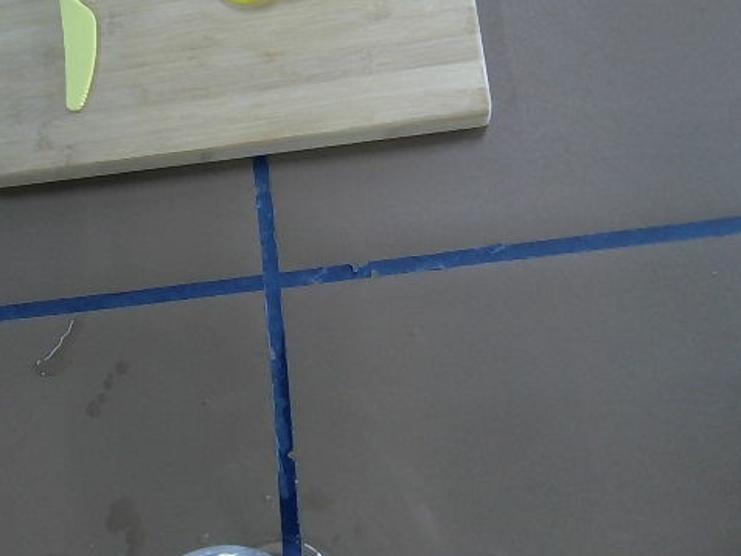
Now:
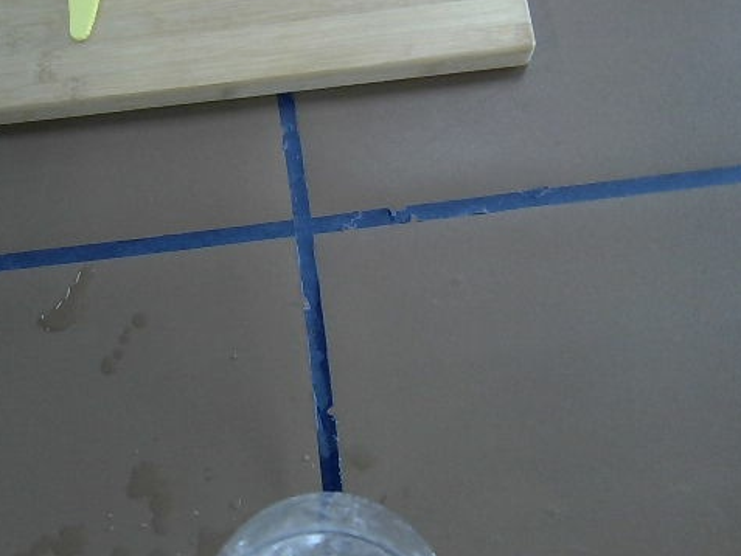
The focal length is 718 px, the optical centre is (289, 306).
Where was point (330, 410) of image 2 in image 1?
[290, 454]
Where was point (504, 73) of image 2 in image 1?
[465, 134]
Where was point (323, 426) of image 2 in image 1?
[284, 468]
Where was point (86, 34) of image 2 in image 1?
[80, 105]
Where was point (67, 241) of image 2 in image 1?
[61, 293]
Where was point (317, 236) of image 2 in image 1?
[284, 290]
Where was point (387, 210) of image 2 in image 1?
[350, 266]
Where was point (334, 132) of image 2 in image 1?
[304, 192]
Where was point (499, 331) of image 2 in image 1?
[451, 382]
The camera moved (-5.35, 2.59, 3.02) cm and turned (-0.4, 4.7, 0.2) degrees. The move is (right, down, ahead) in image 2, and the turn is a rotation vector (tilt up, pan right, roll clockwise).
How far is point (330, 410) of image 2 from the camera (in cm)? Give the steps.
Same point in image 1: (290, 454)
Lens distortion: small
Without the rotation = (290, 454) rotated by (0.4, -4.7, -0.2) degrees = (232, 449)
Parallax in x = 232 − 330 = -98 px
Pixels from centre = 232 − 289 = -57 px
Depth = (focal length × move right − pixels from centre × move ahead) ÷ parallax = (718 × (-5.35) − (-57) × 3.02) ÷ (-98) = (-3841.3 − (-172.14)) ÷ (-98) = -3669.16 ÷ (-98) = 37.4 cm
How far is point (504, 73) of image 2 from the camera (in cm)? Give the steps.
Same point in image 1: (465, 134)
Lens distortion: small
Without the rotation = (465, 134) rotated by (0.4, -4.7, -0.2) degrees = (403, 131)
Parallax in x = 403 − 504 = -101 px
Pixels from centre = 403 − 289 = 114 px
Depth = (focal length × move right − pixels from centre × move ahead) ÷ parallax = (718 × (-5.35) − 114 × 3.02) ÷ (-101) = (-3841.3 − 344.28) ÷ (-101) = -4185.58 ÷ (-101) = 41.4 cm
